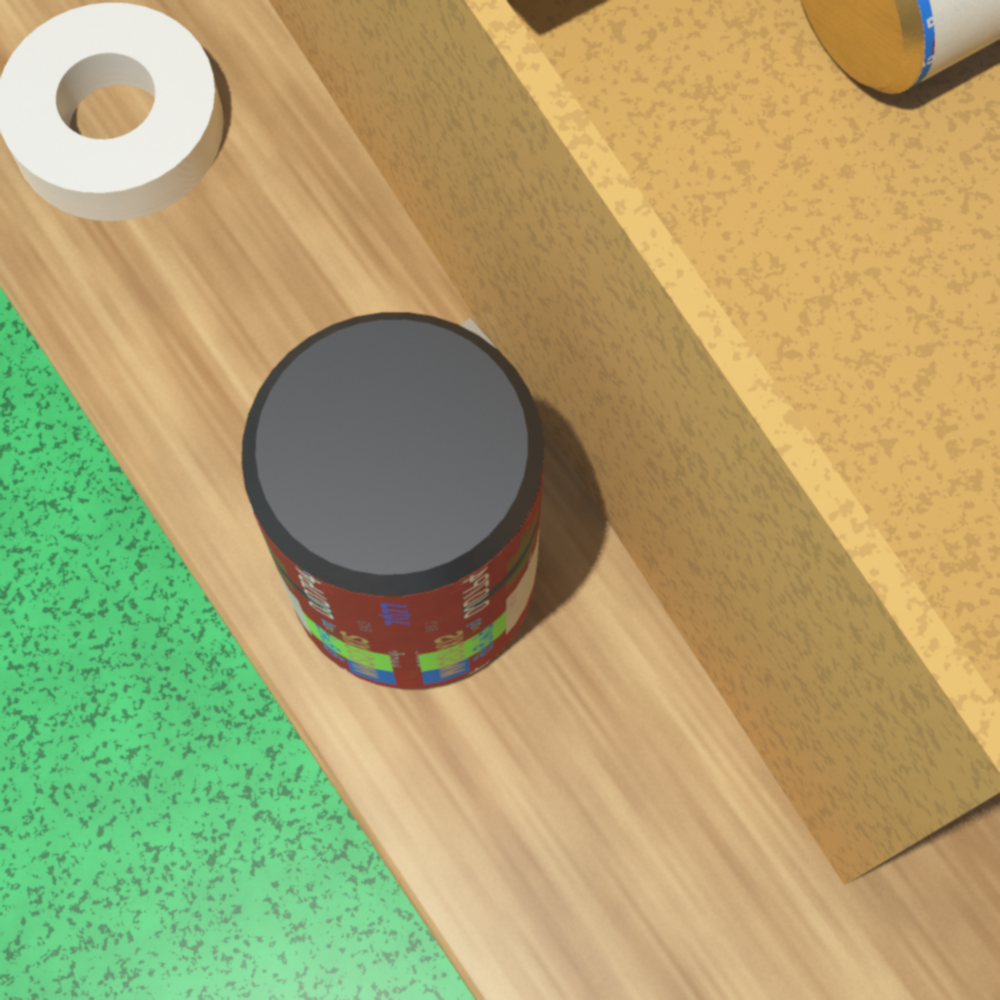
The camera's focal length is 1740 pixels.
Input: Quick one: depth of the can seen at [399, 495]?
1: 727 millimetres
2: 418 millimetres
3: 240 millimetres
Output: 2: 418 millimetres
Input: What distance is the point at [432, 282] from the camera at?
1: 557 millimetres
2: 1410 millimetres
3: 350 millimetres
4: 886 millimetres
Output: 1: 557 millimetres
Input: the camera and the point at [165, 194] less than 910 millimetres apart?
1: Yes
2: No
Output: 1: Yes
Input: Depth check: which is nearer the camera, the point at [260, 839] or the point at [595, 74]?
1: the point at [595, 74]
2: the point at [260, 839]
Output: 1: the point at [595, 74]
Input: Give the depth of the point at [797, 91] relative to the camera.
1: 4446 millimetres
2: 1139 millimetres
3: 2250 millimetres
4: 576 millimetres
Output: 4: 576 millimetres
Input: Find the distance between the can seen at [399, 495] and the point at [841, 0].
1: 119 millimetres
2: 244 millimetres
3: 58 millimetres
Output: 2: 244 millimetres
